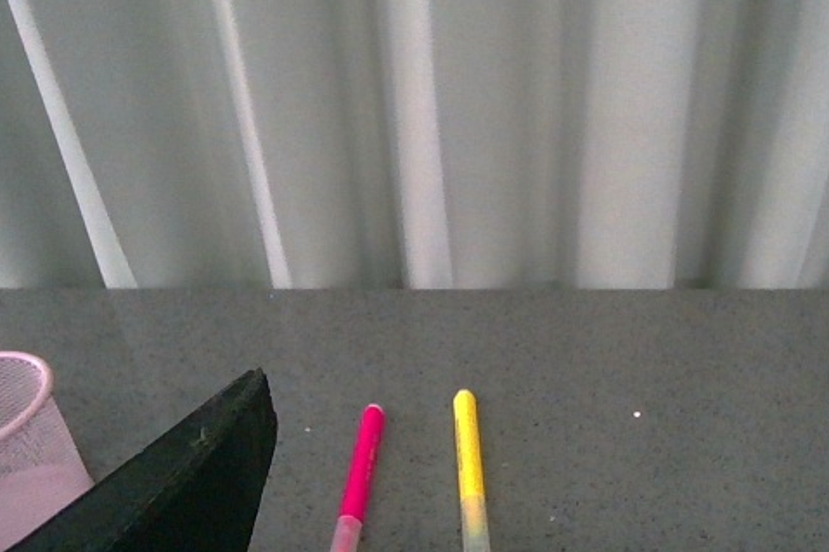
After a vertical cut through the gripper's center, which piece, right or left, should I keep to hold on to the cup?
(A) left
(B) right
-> (A) left
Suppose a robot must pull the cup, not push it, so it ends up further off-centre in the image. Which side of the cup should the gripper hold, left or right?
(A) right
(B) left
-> (B) left
